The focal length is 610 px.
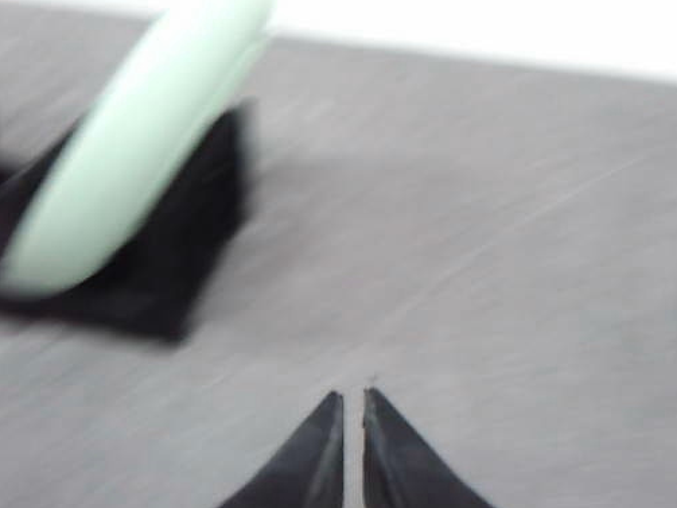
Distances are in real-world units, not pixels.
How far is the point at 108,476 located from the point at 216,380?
0.209ft

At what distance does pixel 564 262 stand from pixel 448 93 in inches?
10.26

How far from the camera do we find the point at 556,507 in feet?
0.830

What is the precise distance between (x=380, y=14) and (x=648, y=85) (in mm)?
294

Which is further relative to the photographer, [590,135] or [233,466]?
[590,135]

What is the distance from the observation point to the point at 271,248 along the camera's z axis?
383mm

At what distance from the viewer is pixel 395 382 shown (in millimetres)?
303

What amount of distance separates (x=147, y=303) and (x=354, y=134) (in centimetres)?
27.4

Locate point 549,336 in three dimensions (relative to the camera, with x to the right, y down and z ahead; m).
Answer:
(0.117, 0.046, 0.334)

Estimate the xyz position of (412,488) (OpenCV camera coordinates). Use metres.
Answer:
(0.010, 0.033, 0.084)

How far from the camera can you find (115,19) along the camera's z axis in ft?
2.255

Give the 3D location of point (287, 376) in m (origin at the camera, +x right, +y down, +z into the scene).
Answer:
(-0.025, 0.061, 0.302)

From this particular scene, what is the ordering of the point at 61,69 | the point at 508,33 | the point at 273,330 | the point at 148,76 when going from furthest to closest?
the point at 508,33 > the point at 61,69 > the point at 273,330 > the point at 148,76

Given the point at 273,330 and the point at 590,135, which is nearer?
the point at 273,330

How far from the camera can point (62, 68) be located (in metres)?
0.579

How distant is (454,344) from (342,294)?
0.071 m

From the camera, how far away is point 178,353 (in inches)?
12.19

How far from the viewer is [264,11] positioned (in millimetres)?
266

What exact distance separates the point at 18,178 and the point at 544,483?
27.4 cm

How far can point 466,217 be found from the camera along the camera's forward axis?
0.424 meters

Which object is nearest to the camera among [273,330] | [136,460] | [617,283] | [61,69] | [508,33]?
[136,460]

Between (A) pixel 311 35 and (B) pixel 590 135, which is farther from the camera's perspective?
(A) pixel 311 35

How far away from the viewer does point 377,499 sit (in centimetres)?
9.7
